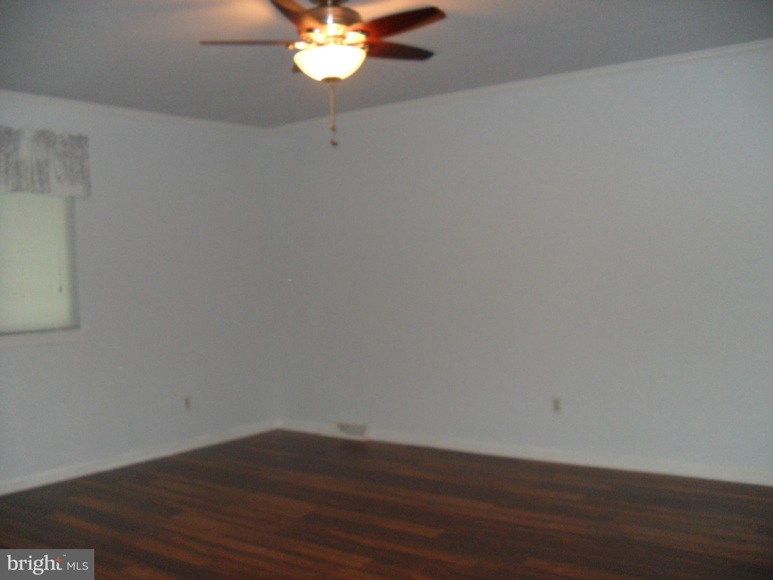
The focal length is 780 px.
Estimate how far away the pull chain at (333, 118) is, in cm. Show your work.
Edge pixels: (331, 81), (334, 146)
True span ~ 26.3 cm
Span in pixels = sqrt((334 - 331)**2 + (146 - 81)**2) = 65 px
Distance from the camera = focal length * true span / span in pixels = 780 * 26.3 / 65 = 315.6 cm
